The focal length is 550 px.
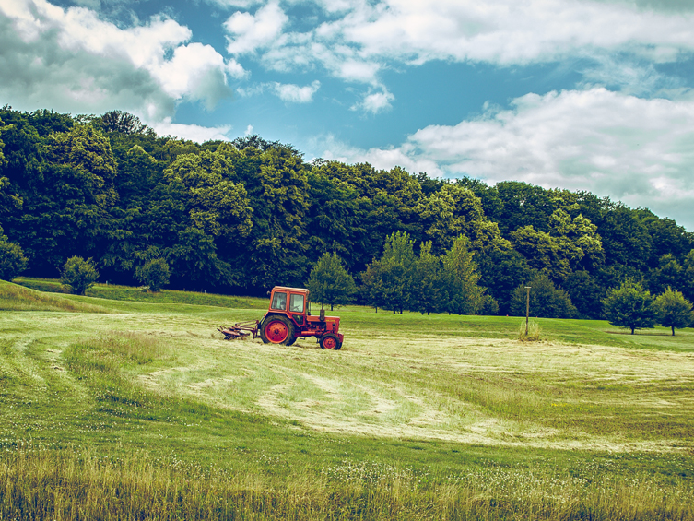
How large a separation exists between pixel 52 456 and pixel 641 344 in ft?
134

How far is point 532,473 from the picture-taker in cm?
971

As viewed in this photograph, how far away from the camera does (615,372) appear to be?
26748 millimetres

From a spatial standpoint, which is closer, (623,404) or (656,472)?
(656,472)

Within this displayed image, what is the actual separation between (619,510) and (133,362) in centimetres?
1503

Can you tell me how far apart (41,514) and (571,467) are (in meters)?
9.30

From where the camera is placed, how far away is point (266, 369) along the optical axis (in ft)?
64.3

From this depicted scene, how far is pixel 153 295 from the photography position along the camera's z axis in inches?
2218

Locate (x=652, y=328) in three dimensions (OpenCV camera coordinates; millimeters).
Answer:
(34182, 7661, 61941)

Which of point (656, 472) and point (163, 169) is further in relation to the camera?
point (163, 169)

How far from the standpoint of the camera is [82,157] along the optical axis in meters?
65.1

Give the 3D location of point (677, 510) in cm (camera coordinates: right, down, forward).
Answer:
(440, 333, 733)

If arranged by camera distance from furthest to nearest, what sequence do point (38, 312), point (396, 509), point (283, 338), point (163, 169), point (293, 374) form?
point (163, 169) > point (38, 312) > point (283, 338) > point (293, 374) > point (396, 509)

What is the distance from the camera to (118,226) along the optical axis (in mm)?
65932

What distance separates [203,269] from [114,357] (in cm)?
5060

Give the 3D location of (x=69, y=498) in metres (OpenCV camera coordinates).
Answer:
(-3.06, 2.63, 6.06)

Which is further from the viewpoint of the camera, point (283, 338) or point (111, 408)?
point (283, 338)

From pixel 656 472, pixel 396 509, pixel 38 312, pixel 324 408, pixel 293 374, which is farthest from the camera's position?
pixel 38 312

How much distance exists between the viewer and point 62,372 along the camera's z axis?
15284 mm

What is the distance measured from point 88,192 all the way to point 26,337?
4849 centimetres

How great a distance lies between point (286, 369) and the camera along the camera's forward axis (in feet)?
66.1

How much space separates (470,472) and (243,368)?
1137cm

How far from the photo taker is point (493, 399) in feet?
61.3
